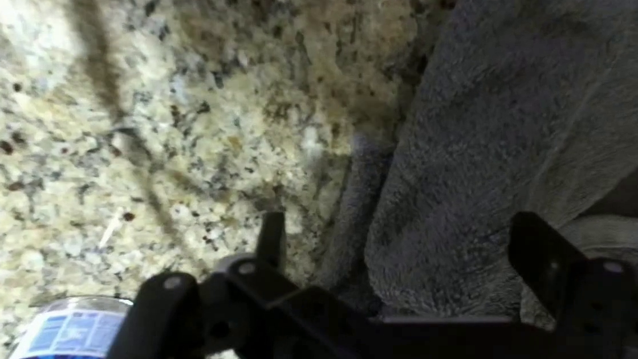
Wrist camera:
As far as I can tell, the grey plush cloth at (457,168) is 6.9 in from the camera.
As far as I can tell, the blue-labelled bottle at (53,346) is 7.1 in from the camera.
As far as I can tell, the speckled stone worktop at (195,168) is 8.0 in from the camera.
As far as I can tell, the spot at pixel (615,220) is 9.1 in from the camera.
As far as I can tell, the spot at pixel (328,146) is 8.4 in from the camera.
As far as I can tell, the spot at pixel (510,238) is 6.3 in from the camera.
From the viewpoint of this photo, the spot at pixel (510,170) is 6.7 in away.
Measured from the camera, the spot at pixel (193,3) is 7.0 in away.
